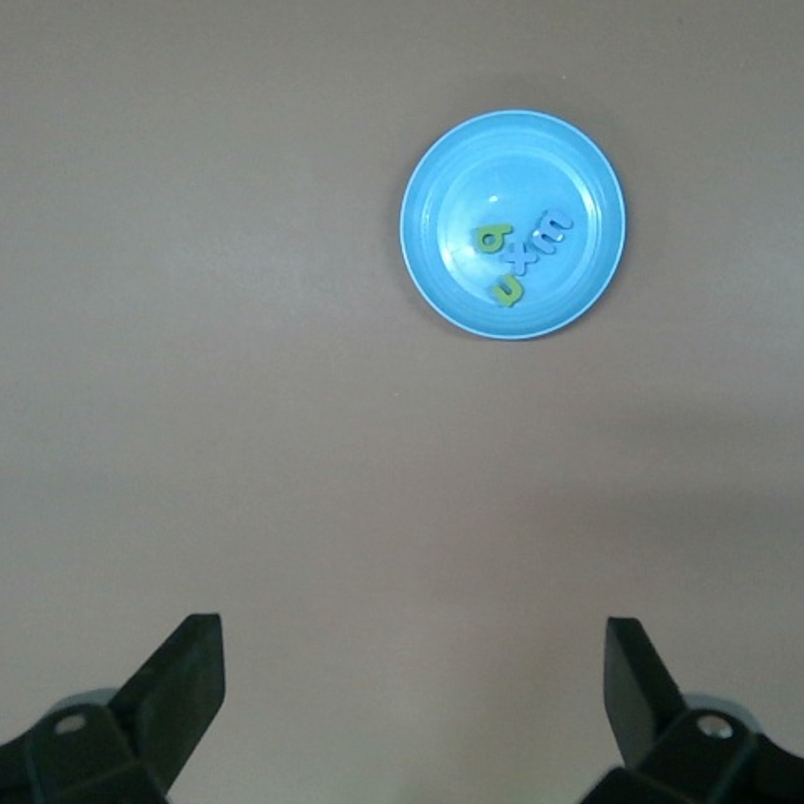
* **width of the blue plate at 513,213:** 199 millimeters.
